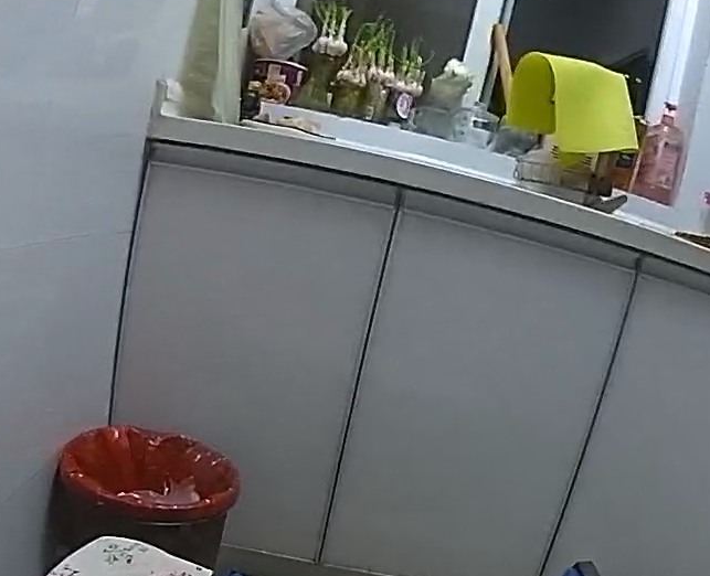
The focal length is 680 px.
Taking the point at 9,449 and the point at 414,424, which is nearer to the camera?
the point at 9,449

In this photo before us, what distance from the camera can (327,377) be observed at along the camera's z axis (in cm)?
105.5

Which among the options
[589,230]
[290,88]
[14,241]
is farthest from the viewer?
[290,88]

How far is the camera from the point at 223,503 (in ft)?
2.767

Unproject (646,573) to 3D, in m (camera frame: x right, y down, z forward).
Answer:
(0.545, 0.519, 1.105)

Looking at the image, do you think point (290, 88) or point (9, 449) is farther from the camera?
point (290, 88)

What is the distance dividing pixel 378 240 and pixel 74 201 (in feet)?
1.475

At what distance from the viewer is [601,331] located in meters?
1.042

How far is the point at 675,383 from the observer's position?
105.1 centimetres

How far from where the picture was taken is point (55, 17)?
24.30 inches

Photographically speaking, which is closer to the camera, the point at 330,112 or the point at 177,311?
the point at 177,311

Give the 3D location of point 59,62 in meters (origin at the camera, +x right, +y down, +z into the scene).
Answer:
(-0.314, -0.252, 0.655)

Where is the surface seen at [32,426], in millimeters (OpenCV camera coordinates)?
(-402, 155, 764)

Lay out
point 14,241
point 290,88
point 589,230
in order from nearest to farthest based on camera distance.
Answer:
point 14,241 < point 589,230 < point 290,88

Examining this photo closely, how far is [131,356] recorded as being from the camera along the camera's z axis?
1054mm

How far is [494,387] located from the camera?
105.4 centimetres

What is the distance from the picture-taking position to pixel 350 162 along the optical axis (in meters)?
1.004

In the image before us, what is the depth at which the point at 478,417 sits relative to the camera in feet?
3.486

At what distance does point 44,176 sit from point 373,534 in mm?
771

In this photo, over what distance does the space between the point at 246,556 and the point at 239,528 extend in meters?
0.058

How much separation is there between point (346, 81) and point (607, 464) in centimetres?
102.0

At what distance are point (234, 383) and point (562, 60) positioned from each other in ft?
2.790

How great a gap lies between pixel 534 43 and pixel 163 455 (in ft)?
4.406
